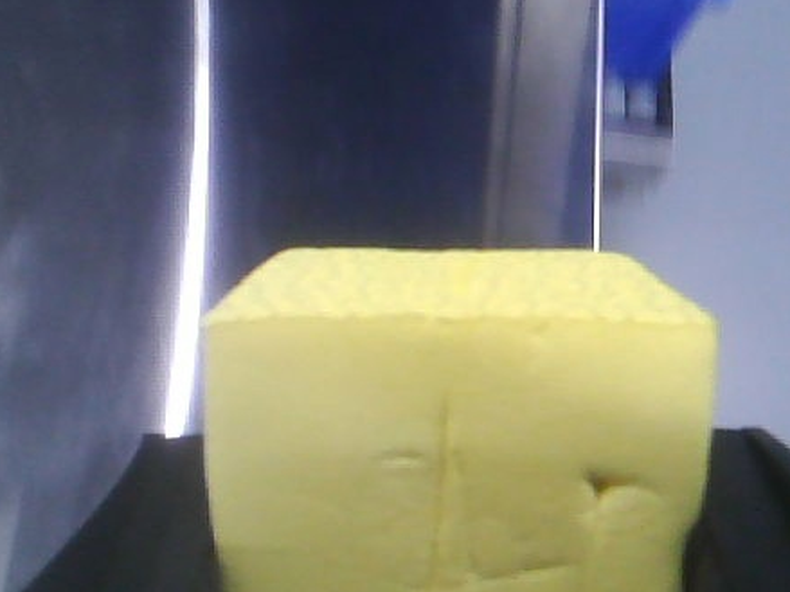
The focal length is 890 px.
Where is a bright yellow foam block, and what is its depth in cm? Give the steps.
Position in the image: (459, 438)
Opposite edges: (209, 481), (702, 481)
Apparent span = 702 - 209 = 493 px
Actual span ≈ 5.2 cm
Depth = focal length · actual span / apparent span = 890 · 5.2 / 493 = 9.4 cm
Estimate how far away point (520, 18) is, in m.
0.33
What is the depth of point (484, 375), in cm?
9.1
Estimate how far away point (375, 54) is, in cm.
32.0
